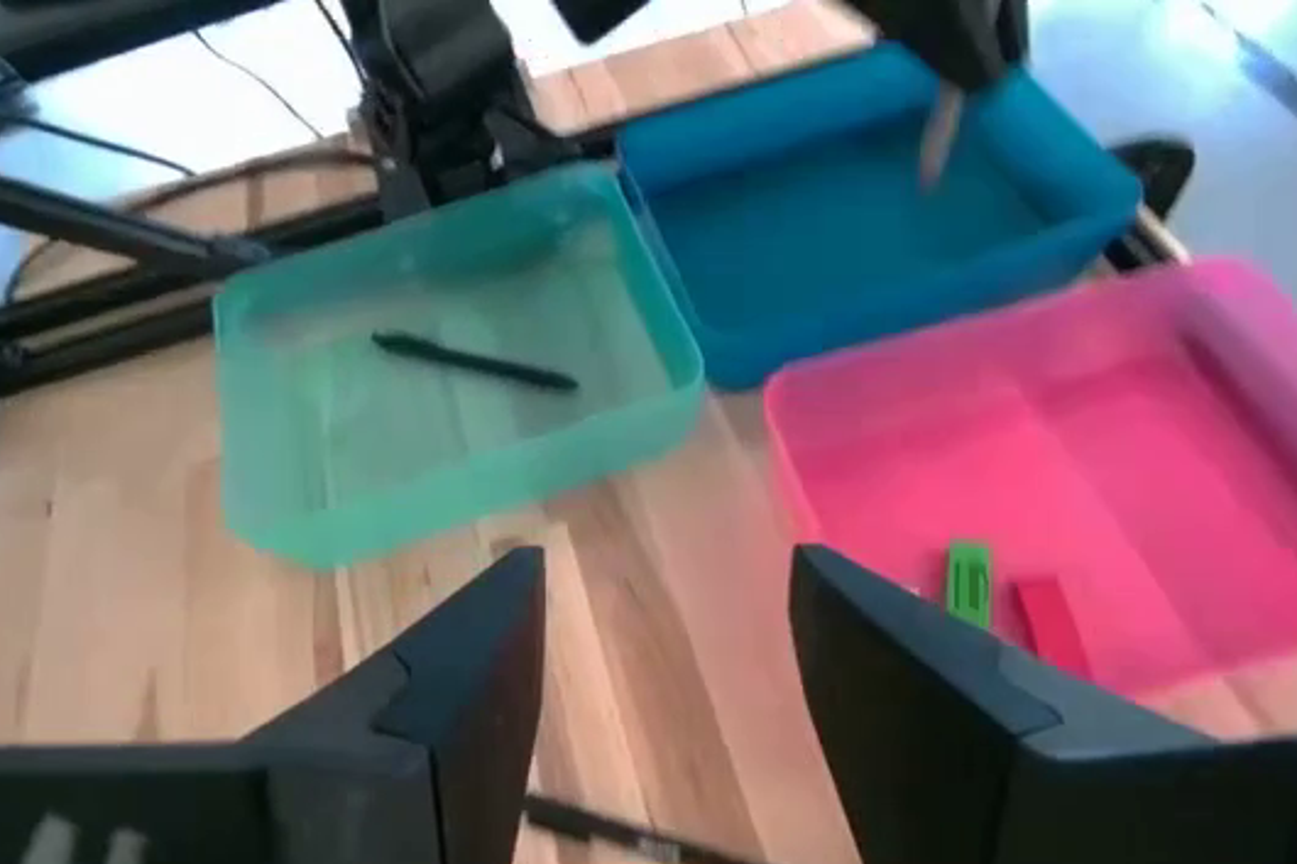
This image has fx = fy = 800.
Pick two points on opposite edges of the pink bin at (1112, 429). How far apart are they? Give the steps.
Physical span: about 19.3 cm
Edge pixels: (1038, 300), (1145, 692)
Span in the image = sqrt((1145 - 1038)^2 + (692 - 300)^2) = 406 px
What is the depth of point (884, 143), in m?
0.562
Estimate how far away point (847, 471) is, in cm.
43.6
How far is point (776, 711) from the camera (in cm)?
37.6
